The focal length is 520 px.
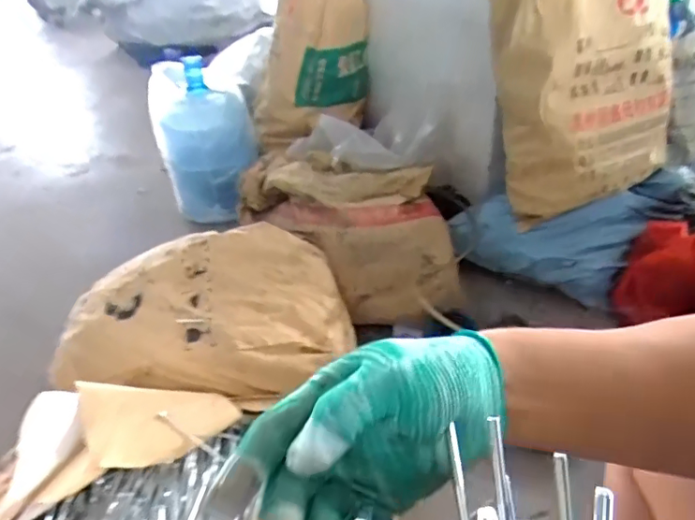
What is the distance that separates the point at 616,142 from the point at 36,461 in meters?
1.205

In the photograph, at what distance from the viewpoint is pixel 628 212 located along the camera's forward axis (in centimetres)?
115.9

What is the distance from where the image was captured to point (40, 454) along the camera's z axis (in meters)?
0.738

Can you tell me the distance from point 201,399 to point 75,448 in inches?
7.48

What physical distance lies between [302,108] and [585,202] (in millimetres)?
850

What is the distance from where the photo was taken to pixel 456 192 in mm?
1448

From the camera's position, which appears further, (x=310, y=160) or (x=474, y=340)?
(x=310, y=160)

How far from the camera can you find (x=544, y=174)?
110.0 cm

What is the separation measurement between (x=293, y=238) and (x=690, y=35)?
42.67 inches

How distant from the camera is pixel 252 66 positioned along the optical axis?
1.636 meters

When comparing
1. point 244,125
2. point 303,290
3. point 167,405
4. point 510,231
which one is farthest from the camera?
point 244,125

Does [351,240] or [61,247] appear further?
[61,247]

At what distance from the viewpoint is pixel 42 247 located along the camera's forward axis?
1.938 m

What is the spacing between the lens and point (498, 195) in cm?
122.8

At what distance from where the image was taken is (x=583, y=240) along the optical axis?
1.138m

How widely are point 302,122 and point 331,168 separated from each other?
41.0cm

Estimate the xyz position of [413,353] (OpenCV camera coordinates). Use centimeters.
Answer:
(3.5, 5.0, 27.8)

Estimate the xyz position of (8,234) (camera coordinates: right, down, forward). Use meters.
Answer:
(-1.241, -0.094, 1.909)

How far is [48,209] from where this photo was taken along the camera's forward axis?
188.7 cm

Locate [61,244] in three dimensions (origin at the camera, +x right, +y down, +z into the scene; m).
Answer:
(-1.060, -0.057, 1.929)

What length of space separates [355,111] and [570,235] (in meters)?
0.866

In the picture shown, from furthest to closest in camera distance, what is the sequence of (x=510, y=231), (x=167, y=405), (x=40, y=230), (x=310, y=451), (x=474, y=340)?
1. (x=40, y=230)
2. (x=510, y=231)
3. (x=167, y=405)
4. (x=474, y=340)
5. (x=310, y=451)

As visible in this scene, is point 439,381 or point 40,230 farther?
point 40,230
